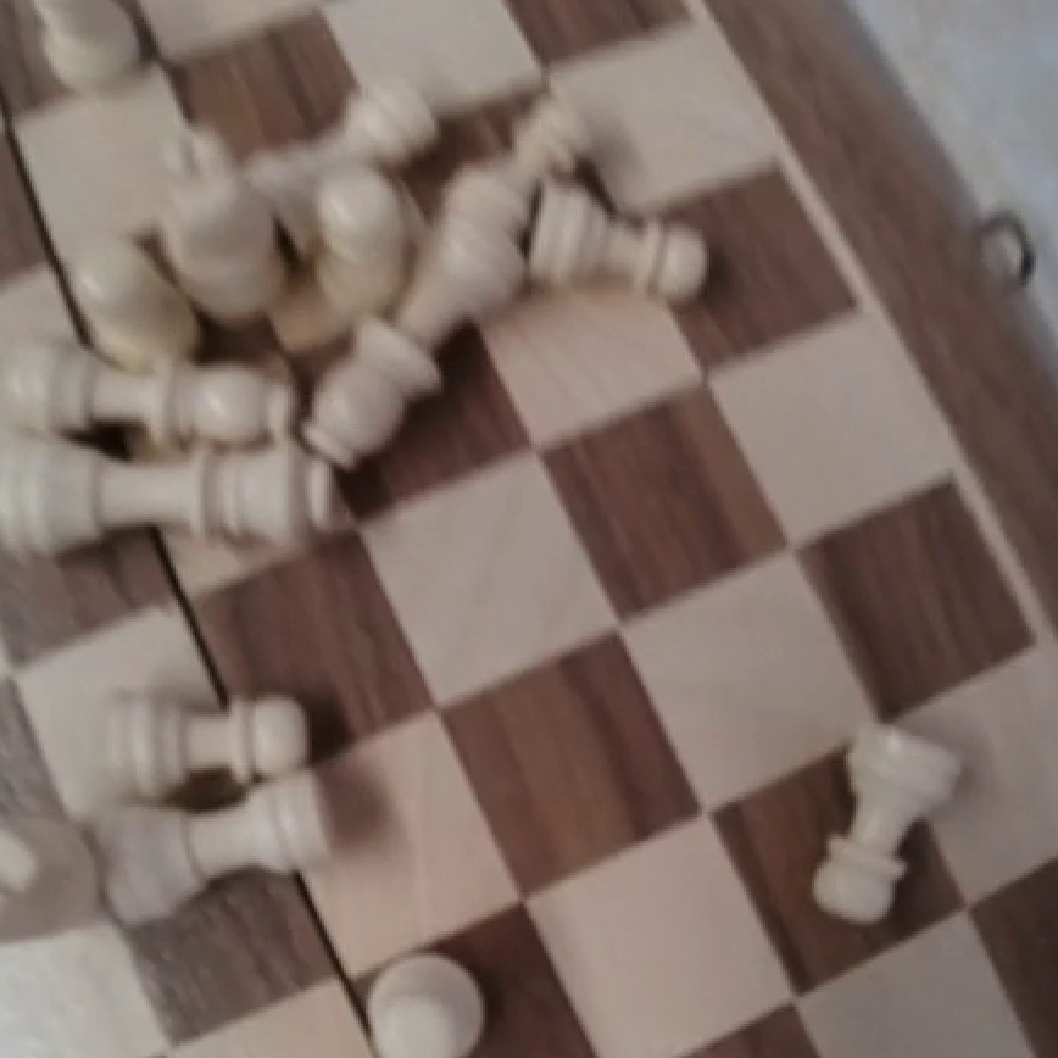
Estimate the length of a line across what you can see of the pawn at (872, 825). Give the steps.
Physical size ~ 2.7 cm
Edges: (829, 912), (915, 740)
Apparent size = sqrt((915 - 829)**2 + (912 - 740)**2) = 192 px
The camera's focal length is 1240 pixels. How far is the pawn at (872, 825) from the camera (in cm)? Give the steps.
Depth = focal length * physical size / apparent size = 1240 * 2.7 / 192 = 17.4 cm
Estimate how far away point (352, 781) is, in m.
0.180
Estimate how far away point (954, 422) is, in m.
0.195
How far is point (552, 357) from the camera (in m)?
0.195
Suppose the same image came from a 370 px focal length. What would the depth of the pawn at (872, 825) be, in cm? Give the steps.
Depth = focal length * physical size / apparent size = 370 * 2.7 / 192 = 5.2 cm
